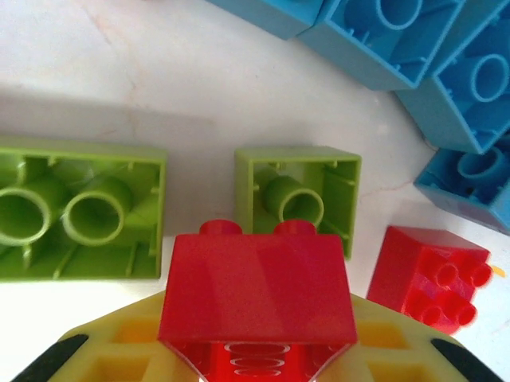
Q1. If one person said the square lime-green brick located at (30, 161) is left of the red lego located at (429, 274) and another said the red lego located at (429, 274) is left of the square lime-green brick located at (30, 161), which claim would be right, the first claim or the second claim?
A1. The first claim

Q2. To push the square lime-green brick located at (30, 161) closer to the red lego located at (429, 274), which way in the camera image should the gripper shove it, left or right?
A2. Right

